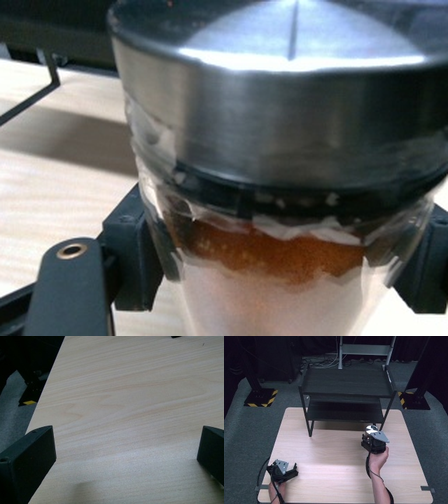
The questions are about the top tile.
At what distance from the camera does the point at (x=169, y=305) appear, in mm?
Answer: 223 mm
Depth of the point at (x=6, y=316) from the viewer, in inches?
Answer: 2.5 in
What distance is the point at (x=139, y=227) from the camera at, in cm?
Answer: 7.5 cm
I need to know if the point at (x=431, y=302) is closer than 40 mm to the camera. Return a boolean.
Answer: false
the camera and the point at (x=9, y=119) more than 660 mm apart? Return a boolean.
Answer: false
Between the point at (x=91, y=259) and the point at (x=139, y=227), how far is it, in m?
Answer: 0.013 m
